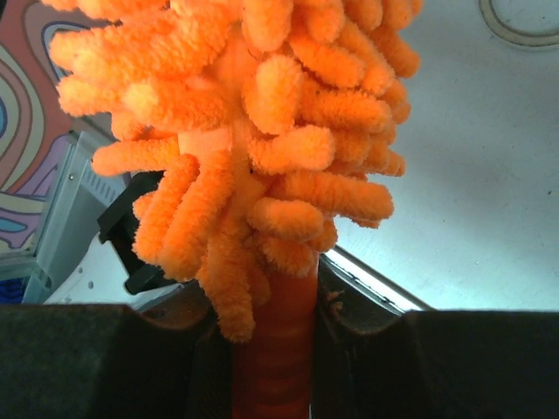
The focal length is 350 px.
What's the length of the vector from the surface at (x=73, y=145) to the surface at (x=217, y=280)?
51.2 cm
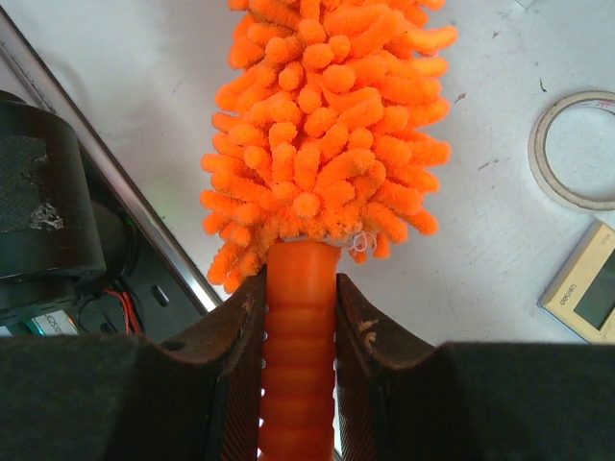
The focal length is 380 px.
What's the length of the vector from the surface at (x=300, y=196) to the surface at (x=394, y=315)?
18.1 cm
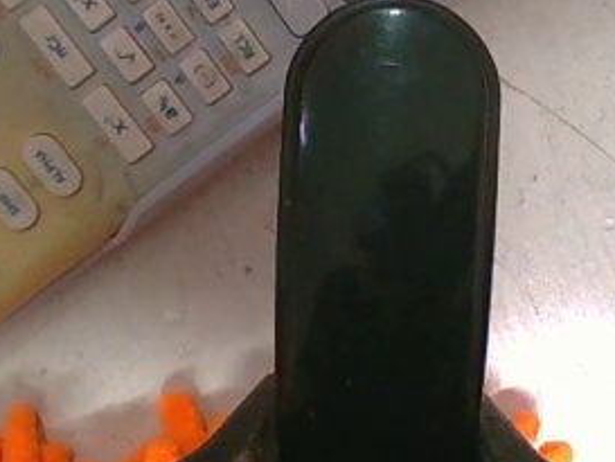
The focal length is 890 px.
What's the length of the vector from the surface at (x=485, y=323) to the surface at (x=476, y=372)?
0.7 cm
